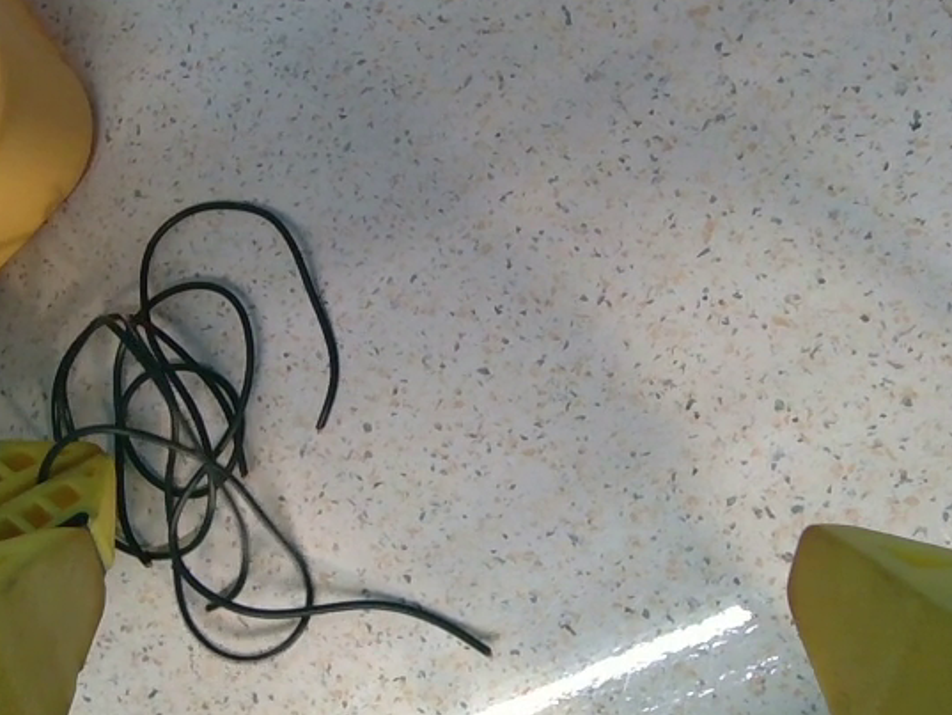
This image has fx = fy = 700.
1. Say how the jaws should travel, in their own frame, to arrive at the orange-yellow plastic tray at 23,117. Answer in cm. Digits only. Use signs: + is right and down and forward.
(-15.4, -2.2, 19.0)
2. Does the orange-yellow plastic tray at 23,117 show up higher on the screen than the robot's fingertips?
Yes
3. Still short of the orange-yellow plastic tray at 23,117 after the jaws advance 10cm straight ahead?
Yes
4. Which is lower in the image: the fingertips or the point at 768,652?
The point at 768,652
